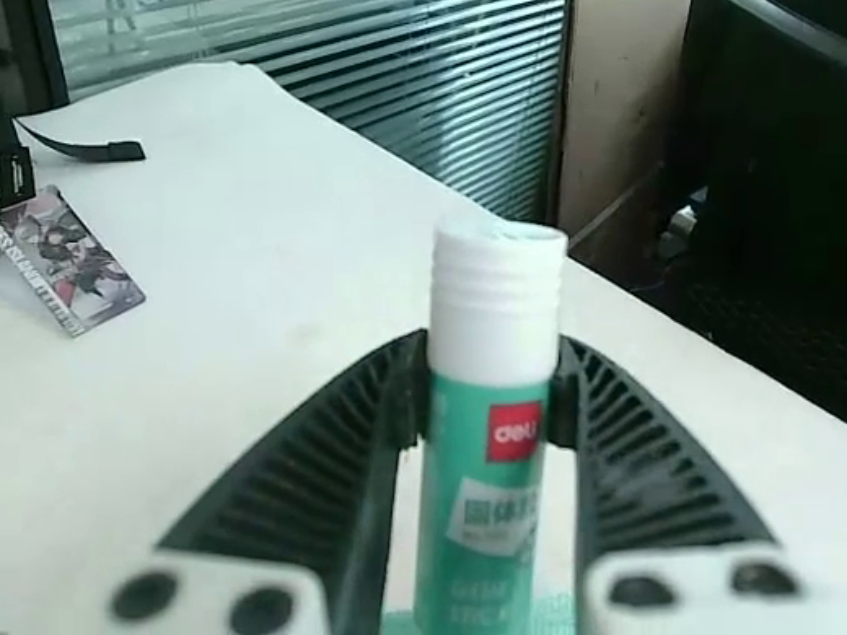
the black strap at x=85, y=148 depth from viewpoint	55.2 cm
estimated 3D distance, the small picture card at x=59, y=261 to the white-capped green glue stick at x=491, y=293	41.9 cm
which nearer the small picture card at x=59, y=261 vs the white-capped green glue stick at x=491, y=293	the white-capped green glue stick
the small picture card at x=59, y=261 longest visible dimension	8.9 cm
